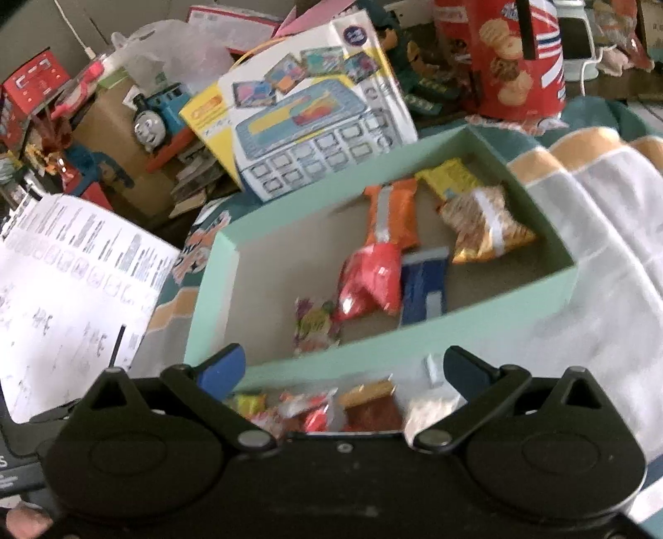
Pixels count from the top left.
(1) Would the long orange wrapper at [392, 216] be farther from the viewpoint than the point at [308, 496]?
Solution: Yes
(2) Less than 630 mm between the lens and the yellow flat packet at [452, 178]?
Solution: Yes
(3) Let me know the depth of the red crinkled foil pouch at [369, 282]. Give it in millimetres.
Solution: About 279 mm
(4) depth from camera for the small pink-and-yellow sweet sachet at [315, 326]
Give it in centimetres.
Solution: About 30.8 cm
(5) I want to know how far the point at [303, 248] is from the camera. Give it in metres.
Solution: About 0.403 m
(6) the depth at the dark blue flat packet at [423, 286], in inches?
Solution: About 10.8 in
